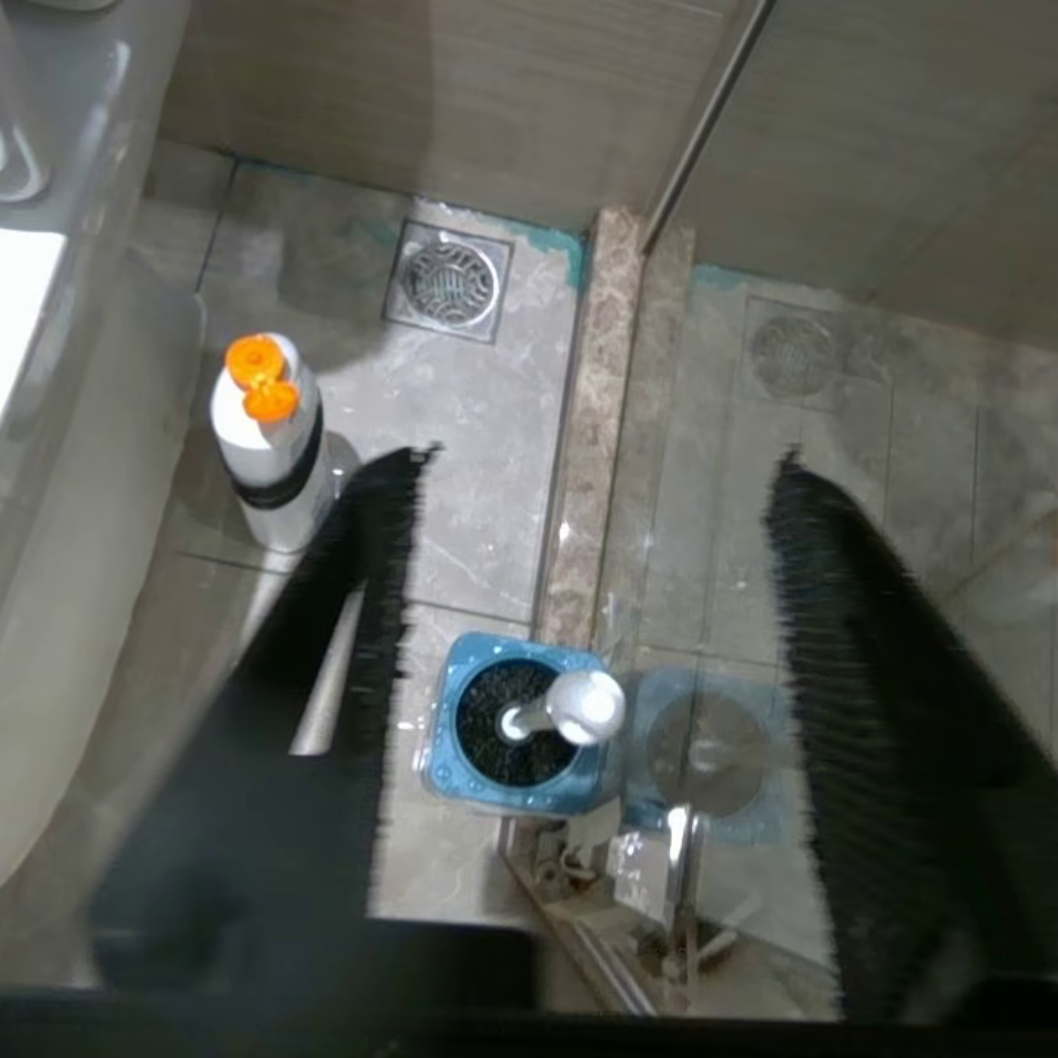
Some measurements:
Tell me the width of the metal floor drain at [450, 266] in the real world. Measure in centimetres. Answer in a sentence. The metal floor drain at [450, 266] is roughly 9.7 centimetres across.
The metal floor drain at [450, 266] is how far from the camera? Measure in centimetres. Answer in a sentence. The camera is separated from the metal floor drain at [450, 266] by 85.4 centimetres.
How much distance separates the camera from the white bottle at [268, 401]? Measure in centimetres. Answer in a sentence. The white bottle at [268, 401] sits 51.0 centimetres from the camera.
